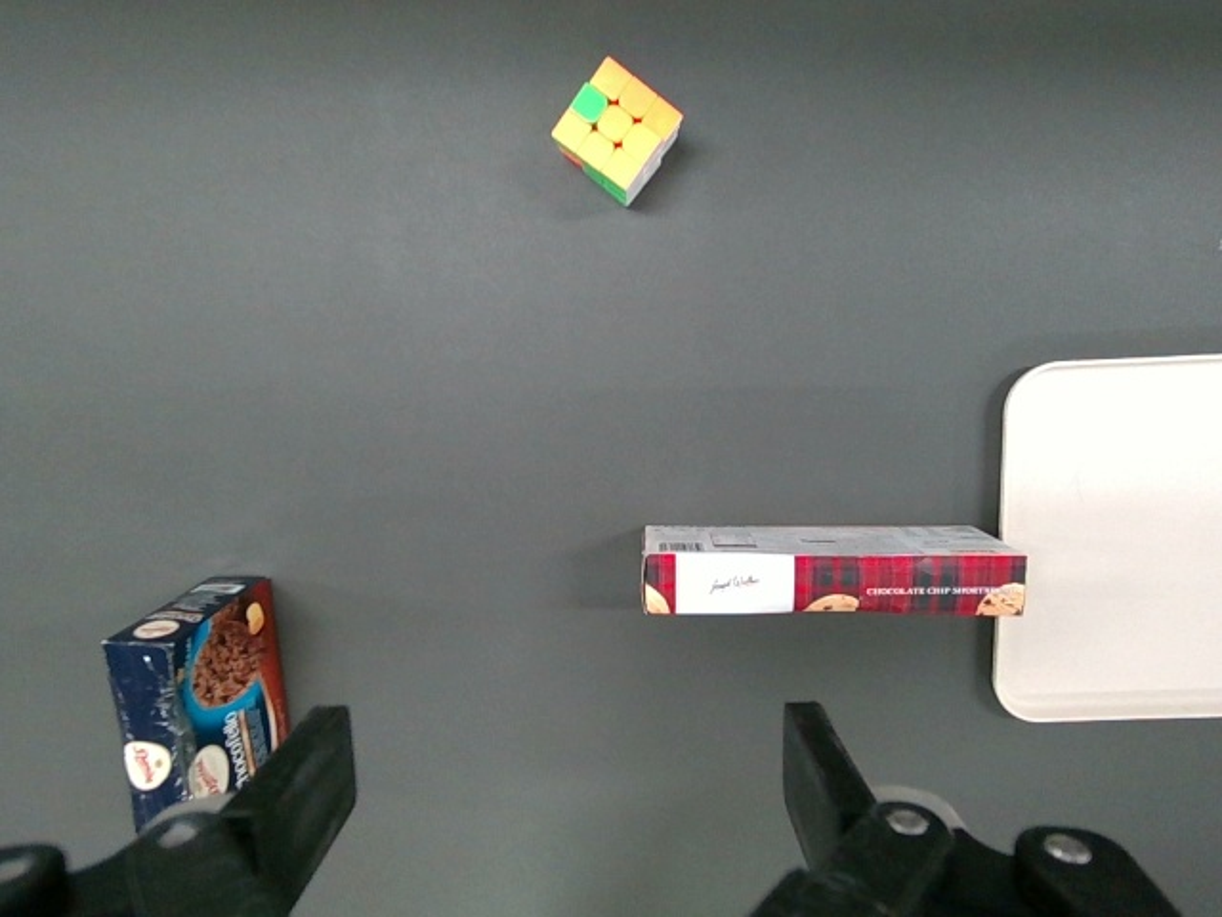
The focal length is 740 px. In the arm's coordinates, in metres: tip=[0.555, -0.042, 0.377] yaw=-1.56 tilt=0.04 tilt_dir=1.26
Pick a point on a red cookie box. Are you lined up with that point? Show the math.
Red cookie box: at (835, 572)
Spot straight below the gripper: (616, 462)
Offset right in the image ~ 0.135 m
Offset up in the image ~ -0.057 m
Image right, in the arm's axes = (cos(yaw), sin(yaw)) = (cos(-1.56), sin(-1.56)) = (0.011, -1.000)
Image up, in the arm's axes = (-sin(yaw), cos(yaw)) = (1.000, 0.011)
Move = offset right * image right + offset up * image up = 0.135 * (0.011, -1.000) + (-0.057) * (1.000, 0.011) = (-0.056, -0.136) m
Goal = tip + move = (0.555, -0.042) + (-0.056, -0.136) = (0.499, -0.178) m
Distance to move = sqrt((-0.056)**2 + (-0.136)**2) = 0.147 m
Lined up (within 0.02 m)? 0.147 >= 0.02, so no
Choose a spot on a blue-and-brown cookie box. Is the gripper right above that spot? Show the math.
Blue-and-brown cookie box: at (195, 690)
Spot straight below the gripper: (616, 462)
Offset right in the image ~ -0.254 m
Offset up in the image ~ -0.122 m
Image right, in the arm's axes = (cos(yaw), sin(yaw)) = (cos(-1.56), sin(-1.56)) = (0.011, -1.000)
Image up, in the arm's axes = (-sin(yaw), cos(yaw)) = (1.000, 0.011)
Move = offset right * image right + offset up * image up = -0.254 * (0.011, -1.000) + (-0.122) * (1.000, 0.011) = (-0.125, 0.253) m
Goal = tip + move = (0.555, -0.042) + (-0.125, 0.253) = (0.430, 0.211) m
Distance to move = sqrt((-0.125)**2 + 0.253**2) = 0.282 m
Lined up (within 0.02 m)? 0.282 >= 0.02, so no
